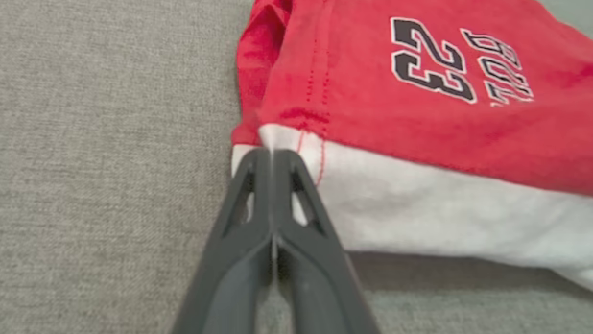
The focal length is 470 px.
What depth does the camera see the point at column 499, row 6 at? 20.4 centimetres
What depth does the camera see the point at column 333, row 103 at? 12.8 centimetres
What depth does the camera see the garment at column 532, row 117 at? 13.4 centimetres
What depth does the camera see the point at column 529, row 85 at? 18.1 centimetres
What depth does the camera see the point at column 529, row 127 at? 13.2 centimetres
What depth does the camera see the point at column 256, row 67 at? 17.9 centimetres
